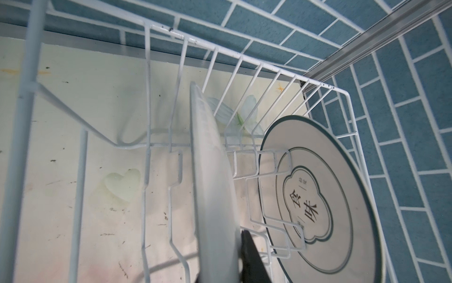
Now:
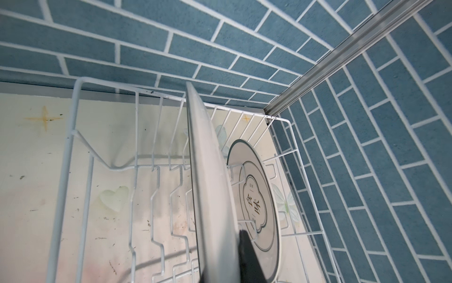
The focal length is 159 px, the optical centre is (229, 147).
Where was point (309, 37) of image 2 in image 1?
out of view
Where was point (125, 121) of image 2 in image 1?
[133, 83]
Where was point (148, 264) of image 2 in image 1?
[166, 266]
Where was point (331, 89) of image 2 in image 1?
[405, 52]
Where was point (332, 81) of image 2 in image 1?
[409, 39]
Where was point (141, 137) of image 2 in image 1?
[154, 106]
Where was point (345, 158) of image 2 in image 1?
[408, 146]
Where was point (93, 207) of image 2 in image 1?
[96, 195]
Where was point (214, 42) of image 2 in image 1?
out of view
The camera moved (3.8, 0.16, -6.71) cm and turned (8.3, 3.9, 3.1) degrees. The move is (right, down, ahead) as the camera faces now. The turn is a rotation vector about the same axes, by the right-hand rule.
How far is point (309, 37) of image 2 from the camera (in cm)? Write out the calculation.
Match in image 1: out of view, so can't triangulate
Estimated depth: about 31.7 cm
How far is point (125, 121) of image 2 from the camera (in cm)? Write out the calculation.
Match in image 1: (133, 83)
Lens distortion: small
Corrected for the turn = (133, 83) rotated by (-8.3, -3.9, -3.1) degrees = (120, 112)
Parallax in y = 112 - 121 = -9 px, too small to triangulate
Estimated depth: about 27.1 cm
